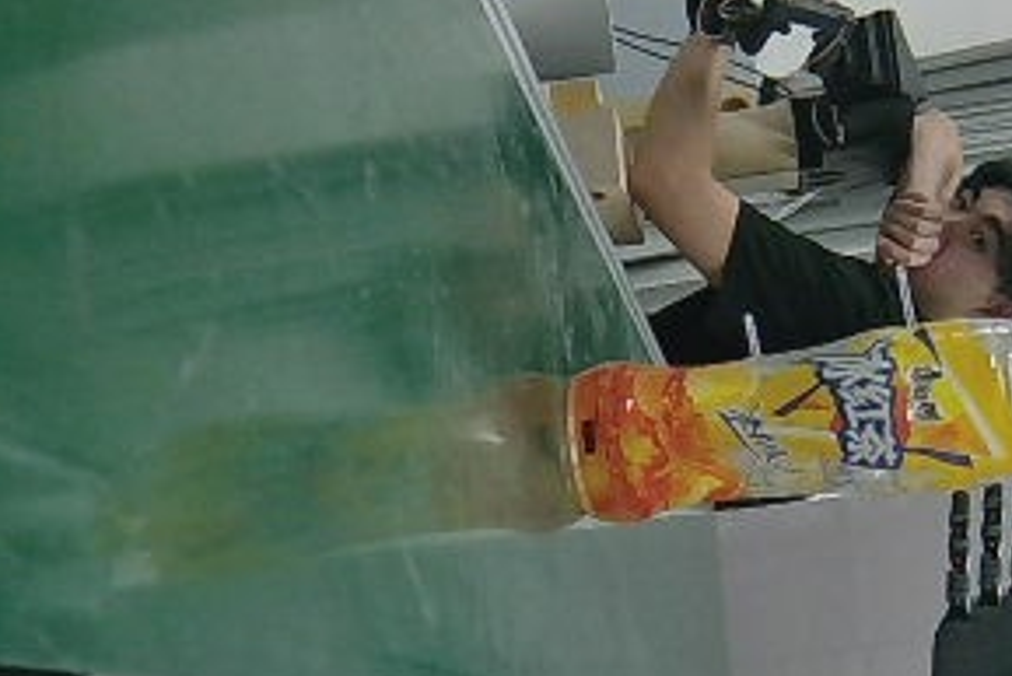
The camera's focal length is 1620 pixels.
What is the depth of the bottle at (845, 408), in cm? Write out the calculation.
Physical size ≈ 5.9 cm
Opposite edges: (839, 346), (853, 489)
Apparent size = √((853 - 839)² + (489 - 346)²) = 144 px
Depth = focal length · physical size / apparent size = 1620 · 5.9 / 144 = 66.4 cm
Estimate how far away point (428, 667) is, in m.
0.392
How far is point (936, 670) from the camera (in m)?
1.357
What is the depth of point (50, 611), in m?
0.204
